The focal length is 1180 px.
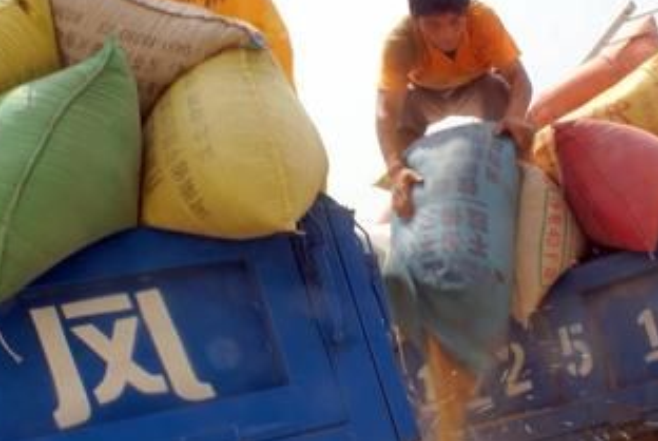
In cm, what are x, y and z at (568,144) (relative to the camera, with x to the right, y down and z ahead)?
(74, -24, 366)

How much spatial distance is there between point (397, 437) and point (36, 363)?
66cm

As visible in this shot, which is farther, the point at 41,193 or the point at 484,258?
the point at 484,258

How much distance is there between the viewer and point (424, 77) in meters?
4.49

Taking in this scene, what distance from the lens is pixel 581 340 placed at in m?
3.52

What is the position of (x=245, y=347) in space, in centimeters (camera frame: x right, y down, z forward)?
(-15, 23, 216)

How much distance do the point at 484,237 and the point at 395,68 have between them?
1.30m

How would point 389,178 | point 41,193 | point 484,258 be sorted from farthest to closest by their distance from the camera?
point 389,178, point 484,258, point 41,193

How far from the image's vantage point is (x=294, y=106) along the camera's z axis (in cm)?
230

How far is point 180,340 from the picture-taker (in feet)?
6.93

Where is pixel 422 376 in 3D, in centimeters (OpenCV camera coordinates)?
(27, 45, 343)

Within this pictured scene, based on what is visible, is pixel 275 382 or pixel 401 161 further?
pixel 401 161

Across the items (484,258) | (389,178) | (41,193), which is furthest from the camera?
(389,178)

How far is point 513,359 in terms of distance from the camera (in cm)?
353

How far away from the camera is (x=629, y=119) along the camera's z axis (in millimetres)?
4173

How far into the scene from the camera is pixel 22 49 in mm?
2221

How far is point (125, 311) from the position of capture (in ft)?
6.82

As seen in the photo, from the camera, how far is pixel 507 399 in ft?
11.6

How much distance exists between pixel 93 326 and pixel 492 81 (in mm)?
2765

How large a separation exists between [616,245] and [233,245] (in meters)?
1.71

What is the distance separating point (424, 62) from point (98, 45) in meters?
2.32

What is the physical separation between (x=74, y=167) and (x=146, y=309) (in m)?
0.28

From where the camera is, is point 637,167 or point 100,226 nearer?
point 100,226
